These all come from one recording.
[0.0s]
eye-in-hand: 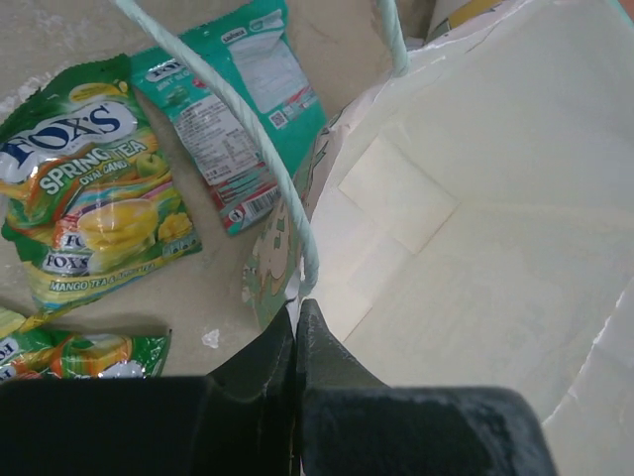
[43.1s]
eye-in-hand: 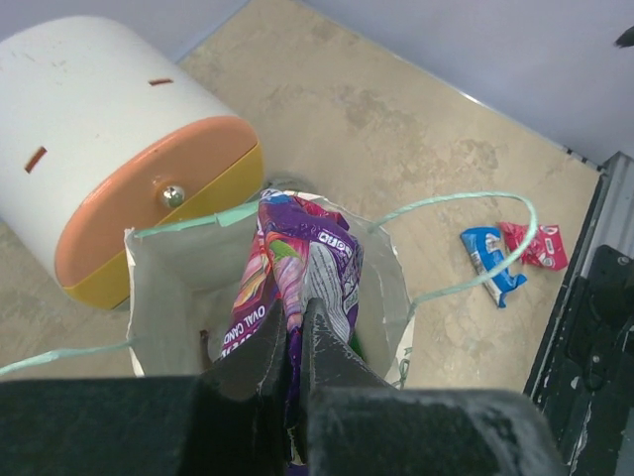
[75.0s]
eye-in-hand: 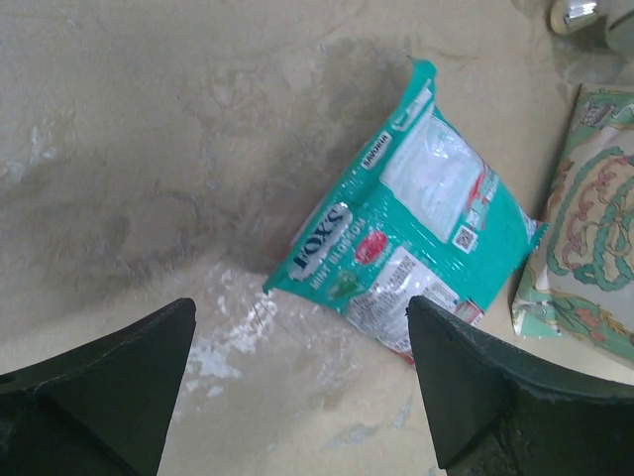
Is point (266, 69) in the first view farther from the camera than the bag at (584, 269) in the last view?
Yes.

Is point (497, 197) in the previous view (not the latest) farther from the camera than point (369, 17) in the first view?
Yes.

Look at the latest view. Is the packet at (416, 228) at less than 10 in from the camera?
Yes.

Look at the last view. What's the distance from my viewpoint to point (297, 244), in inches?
7.3

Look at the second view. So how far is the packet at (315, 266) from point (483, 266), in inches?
18.2

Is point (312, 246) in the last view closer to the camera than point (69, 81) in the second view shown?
Yes.

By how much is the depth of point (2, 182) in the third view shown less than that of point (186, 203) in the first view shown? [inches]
6.8

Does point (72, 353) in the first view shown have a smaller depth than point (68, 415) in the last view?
No.

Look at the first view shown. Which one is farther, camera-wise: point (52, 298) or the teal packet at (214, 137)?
teal packet at (214, 137)

